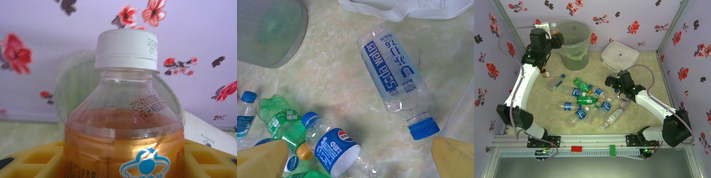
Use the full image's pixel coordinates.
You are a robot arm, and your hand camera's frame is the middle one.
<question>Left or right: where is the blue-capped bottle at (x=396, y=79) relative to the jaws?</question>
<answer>right</answer>
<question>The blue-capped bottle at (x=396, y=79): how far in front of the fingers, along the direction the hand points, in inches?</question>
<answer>3.7in</answer>
